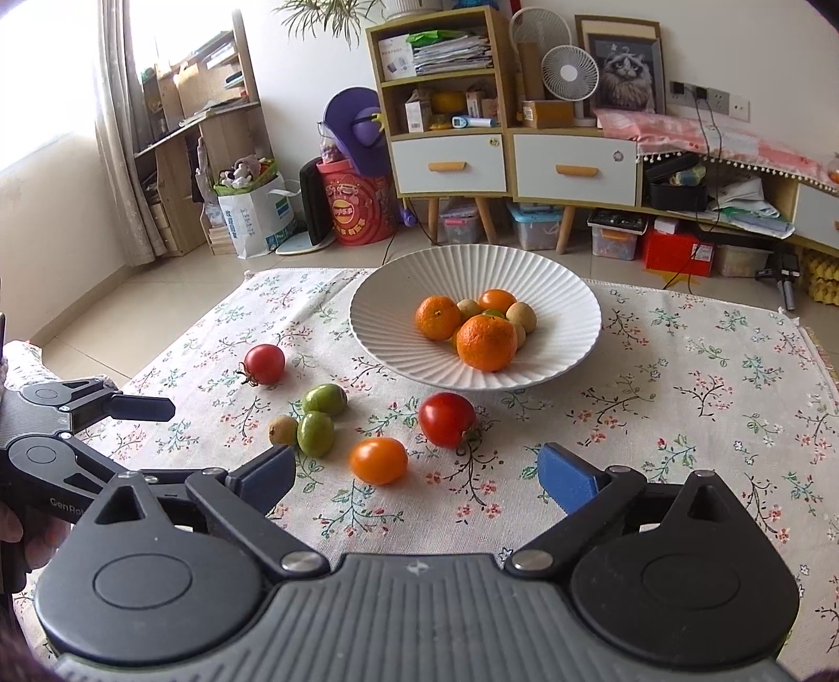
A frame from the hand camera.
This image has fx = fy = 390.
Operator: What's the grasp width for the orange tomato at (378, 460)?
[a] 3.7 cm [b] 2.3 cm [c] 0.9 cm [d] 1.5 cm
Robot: [a]
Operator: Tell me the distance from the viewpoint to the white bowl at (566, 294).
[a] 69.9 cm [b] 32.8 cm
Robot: [b]
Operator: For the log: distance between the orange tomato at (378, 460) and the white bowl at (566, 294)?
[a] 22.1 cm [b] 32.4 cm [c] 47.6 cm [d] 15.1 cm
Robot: [a]
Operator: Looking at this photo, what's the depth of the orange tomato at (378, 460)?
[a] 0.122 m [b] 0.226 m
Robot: [b]
